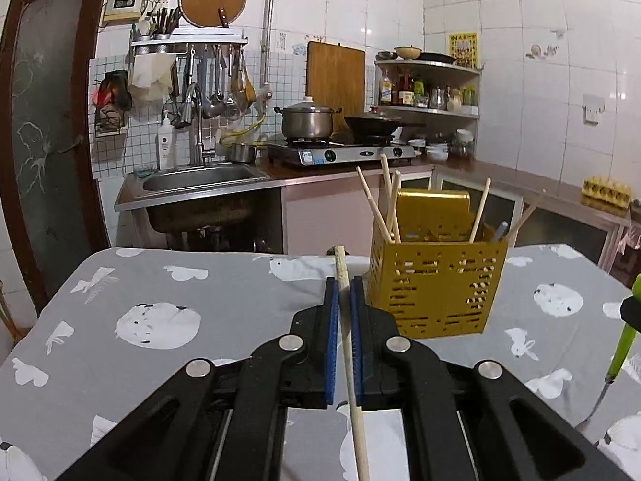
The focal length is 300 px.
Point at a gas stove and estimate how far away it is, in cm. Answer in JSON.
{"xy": [296, 153], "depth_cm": 119.0}
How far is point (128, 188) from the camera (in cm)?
91.0
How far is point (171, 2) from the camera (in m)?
1.00
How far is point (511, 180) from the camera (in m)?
1.34
